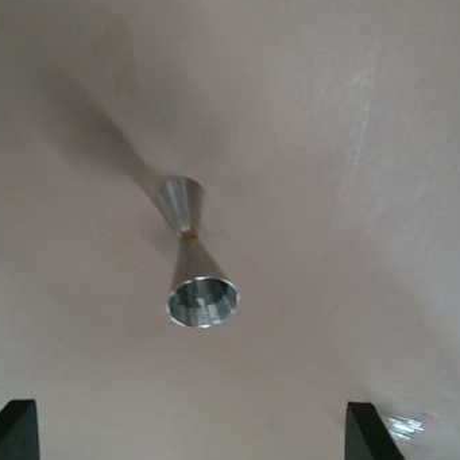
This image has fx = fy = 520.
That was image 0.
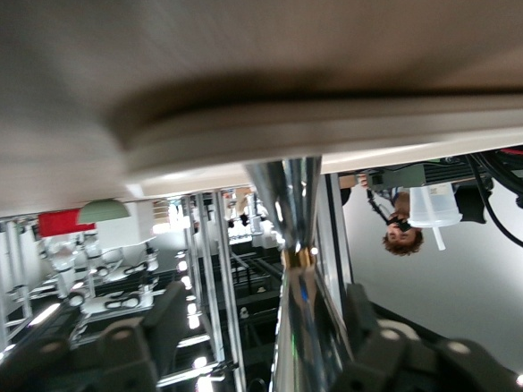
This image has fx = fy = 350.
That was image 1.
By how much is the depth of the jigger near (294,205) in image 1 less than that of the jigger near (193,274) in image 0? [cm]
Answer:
21.2
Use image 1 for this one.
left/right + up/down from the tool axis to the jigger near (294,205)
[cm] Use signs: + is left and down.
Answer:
[-1.3, -5.8]
